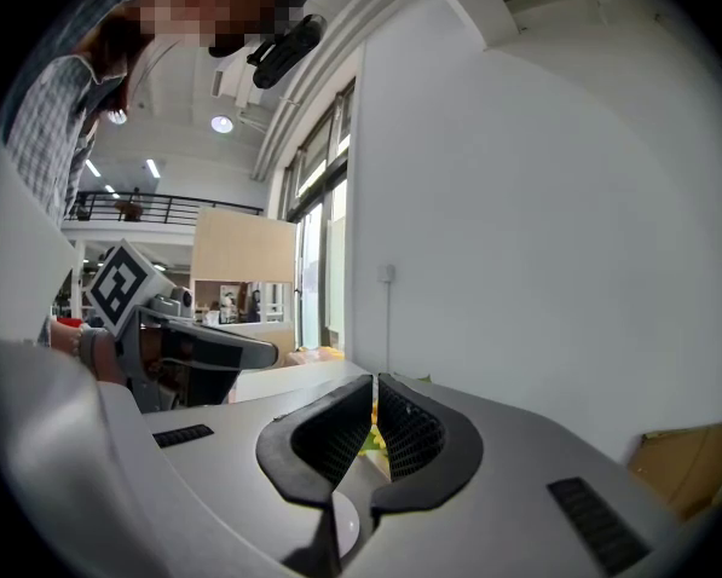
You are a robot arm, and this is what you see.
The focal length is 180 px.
* **the spot at (302,142)/the spot at (393,435) farther from lens:** the spot at (302,142)
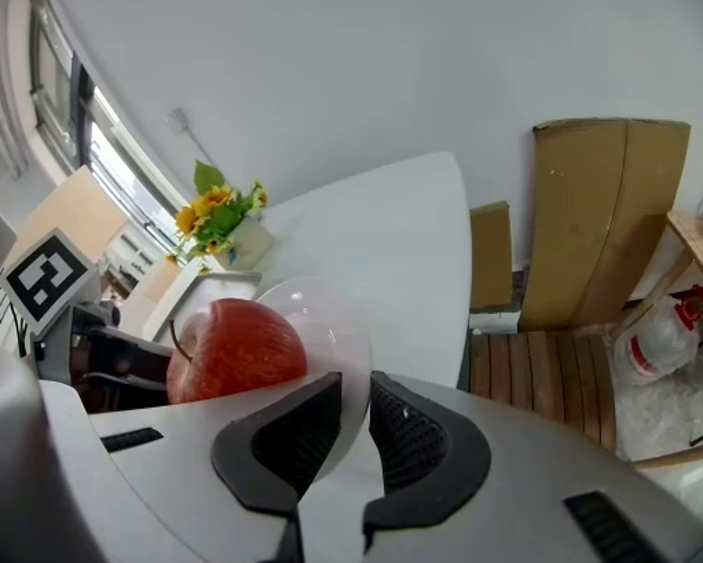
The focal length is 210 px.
* **the spot at (257,178)/the spot at (512,131) farther from lens:** the spot at (257,178)
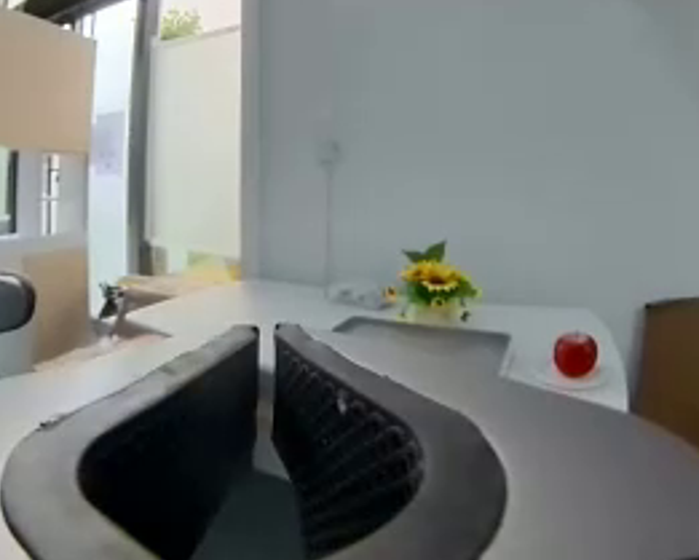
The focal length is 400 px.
* **the spot at (309,379)/the spot at (210,188) farther from lens:** the spot at (210,188)
